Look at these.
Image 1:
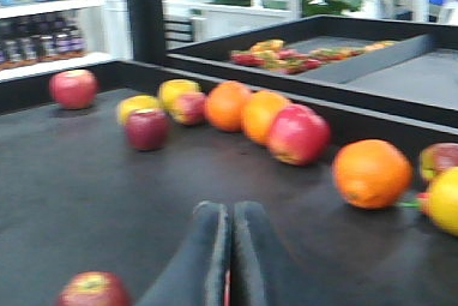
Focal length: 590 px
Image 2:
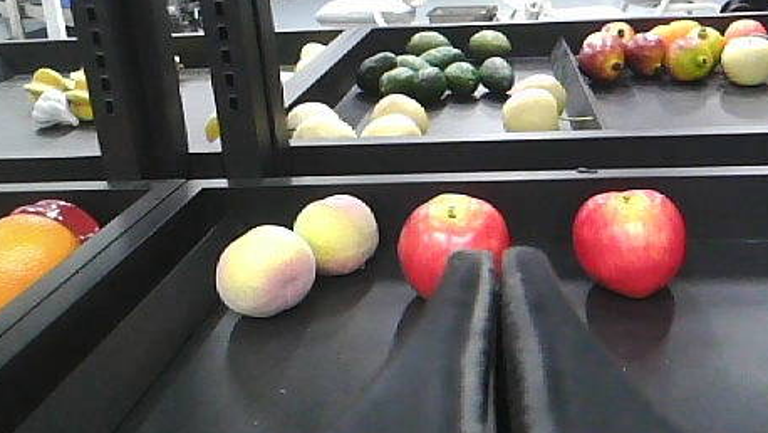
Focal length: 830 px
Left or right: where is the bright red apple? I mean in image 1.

Left

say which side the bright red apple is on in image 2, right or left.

Right

